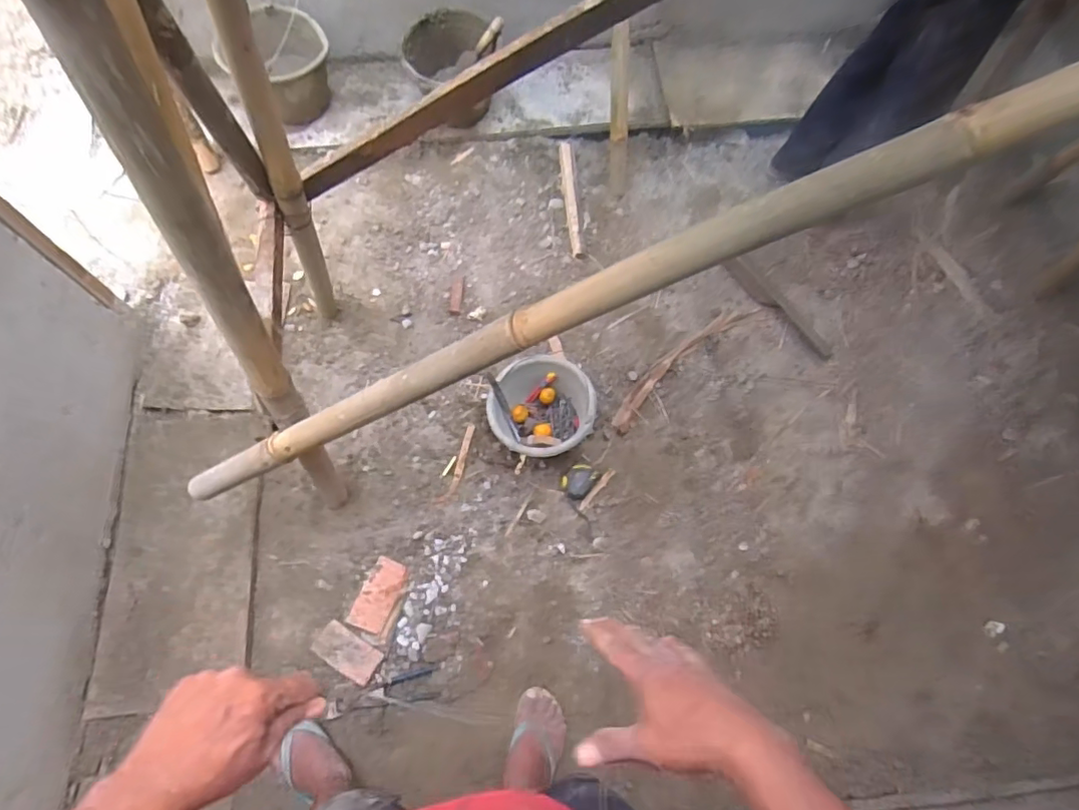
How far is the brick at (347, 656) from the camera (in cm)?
123.2
